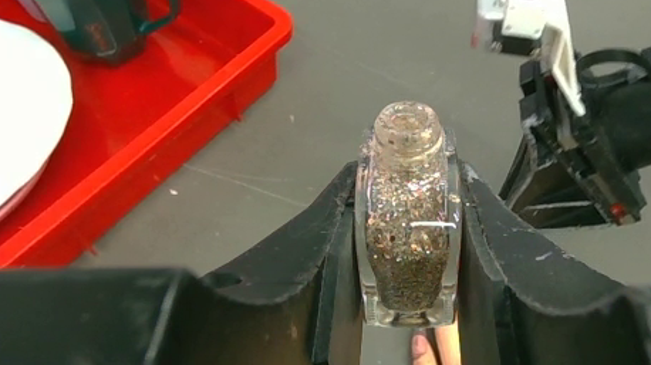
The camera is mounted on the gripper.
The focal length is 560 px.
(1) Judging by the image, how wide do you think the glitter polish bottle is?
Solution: 20 millimeters
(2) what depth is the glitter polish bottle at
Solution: 105 millimeters
